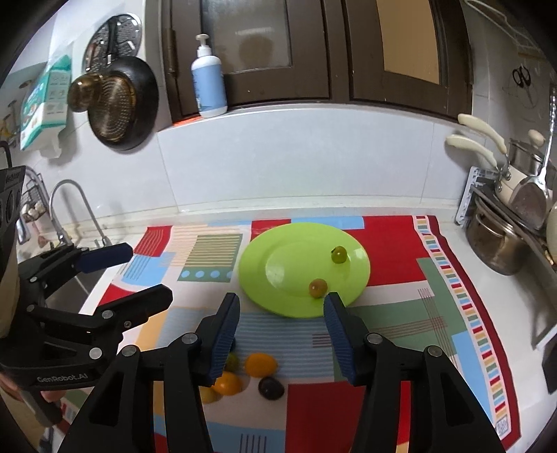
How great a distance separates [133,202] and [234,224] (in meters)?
0.30

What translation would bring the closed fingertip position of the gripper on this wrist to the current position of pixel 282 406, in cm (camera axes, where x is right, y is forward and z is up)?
(-0.1, 6.0, -15.2)

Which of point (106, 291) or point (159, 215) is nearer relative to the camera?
point (106, 291)

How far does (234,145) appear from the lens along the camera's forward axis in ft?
1.25

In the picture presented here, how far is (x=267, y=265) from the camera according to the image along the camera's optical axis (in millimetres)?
368

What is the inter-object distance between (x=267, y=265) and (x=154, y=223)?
338 mm

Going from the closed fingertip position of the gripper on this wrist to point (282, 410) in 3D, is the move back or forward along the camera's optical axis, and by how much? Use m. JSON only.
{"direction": "forward", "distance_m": 0.056}

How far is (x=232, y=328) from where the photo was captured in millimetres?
103

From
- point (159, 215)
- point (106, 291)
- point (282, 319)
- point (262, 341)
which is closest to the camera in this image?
point (262, 341)

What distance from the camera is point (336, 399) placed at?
18.9 centimetres

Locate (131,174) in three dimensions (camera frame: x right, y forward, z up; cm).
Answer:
(-37.1, 41.6, 16.1)

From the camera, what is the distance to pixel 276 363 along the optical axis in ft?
0.73

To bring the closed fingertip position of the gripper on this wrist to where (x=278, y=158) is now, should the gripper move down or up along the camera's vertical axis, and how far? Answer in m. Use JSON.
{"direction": "up", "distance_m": 0.195}

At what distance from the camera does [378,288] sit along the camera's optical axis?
0.31 meters

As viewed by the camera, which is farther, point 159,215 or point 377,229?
point 159,215

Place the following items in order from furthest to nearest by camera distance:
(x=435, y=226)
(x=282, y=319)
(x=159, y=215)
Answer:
(x=159, y=215), (x=435, y=226), (x=282, y=319)

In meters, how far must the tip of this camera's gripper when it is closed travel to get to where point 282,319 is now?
0.18

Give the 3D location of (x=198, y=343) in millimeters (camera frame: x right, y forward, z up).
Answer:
(-34, 75, -42)

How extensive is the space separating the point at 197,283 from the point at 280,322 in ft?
0.54

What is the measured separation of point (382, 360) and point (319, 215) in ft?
1.32

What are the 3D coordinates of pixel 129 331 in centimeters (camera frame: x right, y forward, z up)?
(-25.3, 26.6, -15.3)

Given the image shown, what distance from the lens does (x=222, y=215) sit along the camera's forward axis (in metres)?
0.47

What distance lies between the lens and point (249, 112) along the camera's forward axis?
0.35 metres

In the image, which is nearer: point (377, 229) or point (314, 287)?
point (314, 287)

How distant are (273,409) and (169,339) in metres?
0.18

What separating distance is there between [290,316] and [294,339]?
32 mm

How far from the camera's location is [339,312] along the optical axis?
97mm
